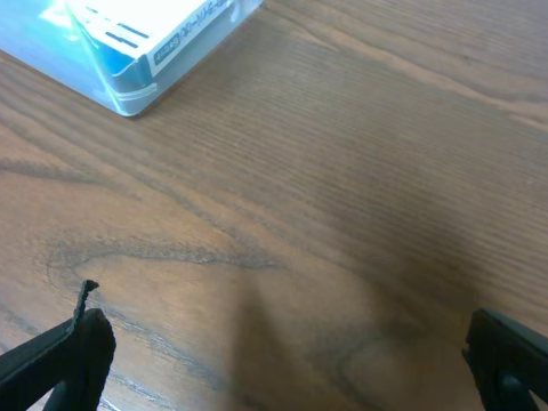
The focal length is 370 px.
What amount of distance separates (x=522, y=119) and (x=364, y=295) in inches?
7.50

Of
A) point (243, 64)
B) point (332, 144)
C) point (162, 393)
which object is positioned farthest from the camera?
point (243, 64)

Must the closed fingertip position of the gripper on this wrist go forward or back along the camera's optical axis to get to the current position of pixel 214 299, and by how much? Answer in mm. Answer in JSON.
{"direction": "forward", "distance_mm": 90}

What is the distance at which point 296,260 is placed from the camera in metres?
0.199

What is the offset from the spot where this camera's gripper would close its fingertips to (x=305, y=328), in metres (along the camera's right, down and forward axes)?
(0.012, 0.026, 0.087)

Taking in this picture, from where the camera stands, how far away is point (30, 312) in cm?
17.6

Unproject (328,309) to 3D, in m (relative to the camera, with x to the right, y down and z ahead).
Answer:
(0.028, 0.053, 0.187)

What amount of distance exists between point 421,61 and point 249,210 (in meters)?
0.192

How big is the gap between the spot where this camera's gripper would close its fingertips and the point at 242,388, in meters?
0.088

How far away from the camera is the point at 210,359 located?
0.564 feet

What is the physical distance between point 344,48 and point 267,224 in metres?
0.165

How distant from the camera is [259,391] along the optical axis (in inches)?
6.57

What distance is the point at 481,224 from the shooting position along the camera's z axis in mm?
218

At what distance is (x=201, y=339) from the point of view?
0.577 ft

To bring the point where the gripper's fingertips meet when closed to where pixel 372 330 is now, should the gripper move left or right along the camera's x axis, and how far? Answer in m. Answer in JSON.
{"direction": "right", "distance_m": 0.046}

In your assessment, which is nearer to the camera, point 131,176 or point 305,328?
point 305,328

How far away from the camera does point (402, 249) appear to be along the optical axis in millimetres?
206

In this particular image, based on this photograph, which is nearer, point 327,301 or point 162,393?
point 162,393

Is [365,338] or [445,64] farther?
[445,64]

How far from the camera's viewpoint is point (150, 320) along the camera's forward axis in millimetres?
178

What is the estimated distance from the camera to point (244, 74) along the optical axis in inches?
10.34

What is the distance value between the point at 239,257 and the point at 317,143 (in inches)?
3.62

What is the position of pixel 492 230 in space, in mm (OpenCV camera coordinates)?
(132, 15, 217)

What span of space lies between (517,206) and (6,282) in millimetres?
289

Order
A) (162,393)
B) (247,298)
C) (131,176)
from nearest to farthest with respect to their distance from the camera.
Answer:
1. (162,393)
2. (247,298)
3. (131,176)

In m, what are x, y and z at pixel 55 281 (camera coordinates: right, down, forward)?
(-0.107, 0.037, 0.184)
